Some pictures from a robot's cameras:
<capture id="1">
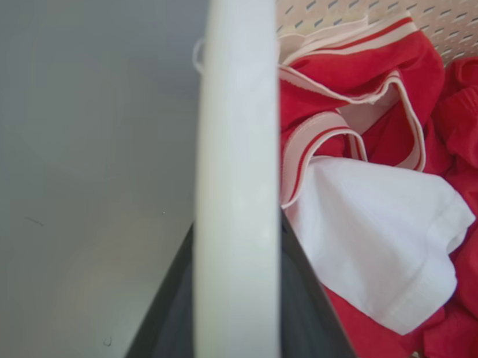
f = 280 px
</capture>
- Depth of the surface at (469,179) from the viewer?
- ~155mm.
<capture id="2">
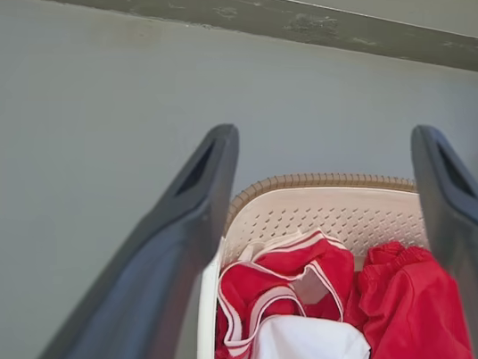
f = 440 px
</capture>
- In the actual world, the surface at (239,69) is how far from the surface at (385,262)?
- ~323mm.
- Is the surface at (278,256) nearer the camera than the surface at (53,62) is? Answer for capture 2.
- Yes.
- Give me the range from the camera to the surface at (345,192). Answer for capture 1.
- ~129mm.
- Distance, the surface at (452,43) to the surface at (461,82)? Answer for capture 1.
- ~25mm.
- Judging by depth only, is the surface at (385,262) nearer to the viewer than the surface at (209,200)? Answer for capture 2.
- No.
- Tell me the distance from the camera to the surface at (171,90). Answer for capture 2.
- ~570mm.
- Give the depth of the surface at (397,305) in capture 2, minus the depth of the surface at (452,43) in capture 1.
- 242mm.
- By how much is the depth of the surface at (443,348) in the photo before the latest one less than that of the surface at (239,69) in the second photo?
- 464mm.
